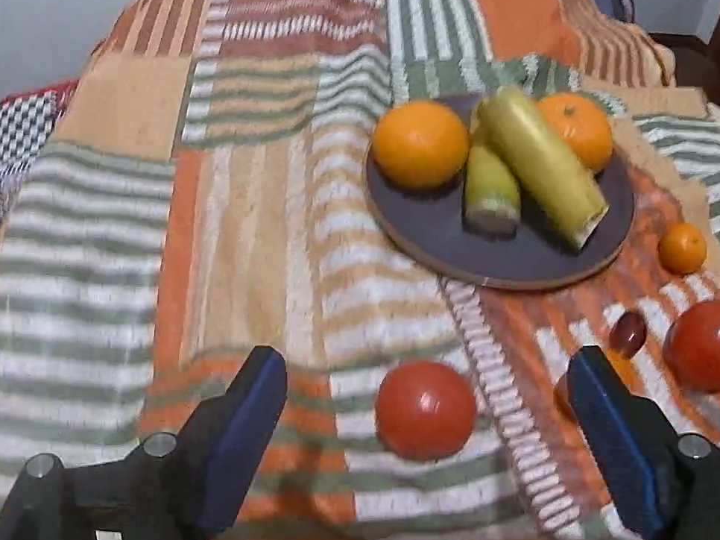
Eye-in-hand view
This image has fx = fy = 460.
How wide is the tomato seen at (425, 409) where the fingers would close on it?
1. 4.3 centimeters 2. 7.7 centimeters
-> 1
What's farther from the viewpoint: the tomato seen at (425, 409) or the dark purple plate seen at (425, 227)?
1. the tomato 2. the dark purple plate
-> 2
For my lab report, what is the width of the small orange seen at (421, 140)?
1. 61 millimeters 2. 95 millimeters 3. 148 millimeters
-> 1
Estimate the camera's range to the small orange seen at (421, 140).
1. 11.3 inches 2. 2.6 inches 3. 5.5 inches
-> 1
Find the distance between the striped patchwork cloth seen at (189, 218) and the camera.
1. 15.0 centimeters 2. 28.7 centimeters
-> 2
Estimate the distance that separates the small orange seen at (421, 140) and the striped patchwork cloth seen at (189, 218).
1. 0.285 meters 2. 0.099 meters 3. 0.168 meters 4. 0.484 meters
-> 3
